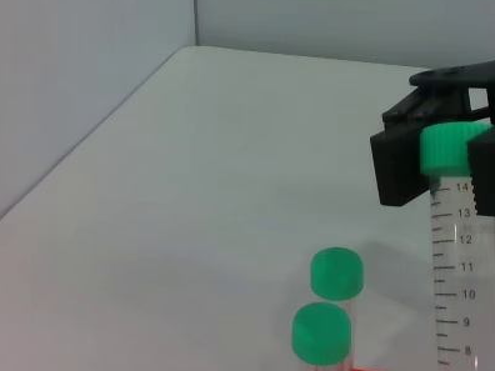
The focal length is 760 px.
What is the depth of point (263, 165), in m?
0.590
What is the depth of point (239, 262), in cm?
48.1
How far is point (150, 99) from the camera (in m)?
0.687
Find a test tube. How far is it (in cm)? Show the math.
Pixel: (320, 326)
Endpoints: (297, 356), (347, 357)
Size in the image = √((347 − 297)² + (357 − 356)²) = 50 px
True size ≈ 1.7 cm
Distance = focal length × true size / size in the image = 760 × 1.7 / 50 = 25.8 cm
